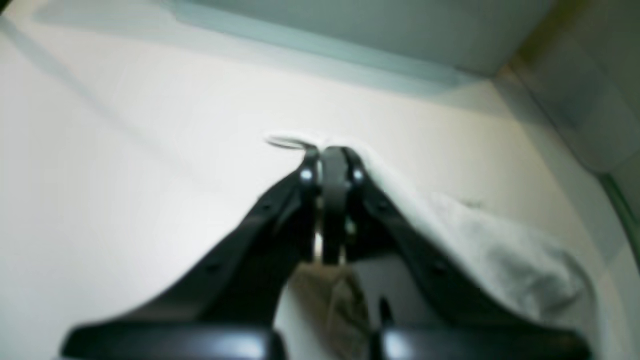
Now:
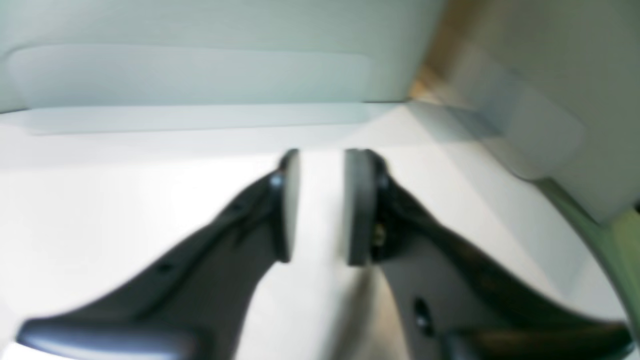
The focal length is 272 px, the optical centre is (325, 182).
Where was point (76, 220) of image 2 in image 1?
[226, 95]
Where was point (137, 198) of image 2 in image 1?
[273, 92]
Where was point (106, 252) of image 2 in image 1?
[253, 125]
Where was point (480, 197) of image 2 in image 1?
[552, 172]
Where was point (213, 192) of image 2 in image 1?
[332, 105]
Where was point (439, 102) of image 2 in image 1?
[522, 85]
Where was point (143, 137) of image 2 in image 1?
[272, 47]
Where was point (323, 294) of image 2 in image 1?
[421, 202]
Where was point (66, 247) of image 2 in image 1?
[221, 112]
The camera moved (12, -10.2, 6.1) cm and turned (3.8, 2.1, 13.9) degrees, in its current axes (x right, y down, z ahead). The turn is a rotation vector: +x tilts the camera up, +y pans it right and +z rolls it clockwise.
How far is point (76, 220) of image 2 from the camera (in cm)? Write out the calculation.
Same point in image 1: (226, 95)
Lens distortion: small
Without the rotation = (226, 95) rotated by (-3.8, -2.1, -13.9) degrees = (200, 140)
Disparity in x = 200 - 76 = 124 px
Pixels from centre = 200 - 325 = -125 px
Depth = (focal length * move right - pixels from centre * move ahead) / disparity = (272 * 12 - (-125) * 6.1) / 124 = (3264 - (-762.5)) / 124 = 4026.5 / 124 = 32.5 cm
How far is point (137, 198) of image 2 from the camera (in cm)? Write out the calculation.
Same point in image 1: (273, 92)
Lens distortion: small
Without the rotation = (273, 92) rotated by (-3.8, -2.1, -13.9) degrees = (246, 127)
Disparity in x = 246 - 137 = 109 px
Pixels from centre = 246 - 325 = -79 px
Depth = (focal length * move right - pixels from centre * move ahead) / disparity = (272 * 12 - (-79) * 6.1) / 109 = (3264 - (-481.9)) / 109 = 3745.9 / 109 = 34.4 cm
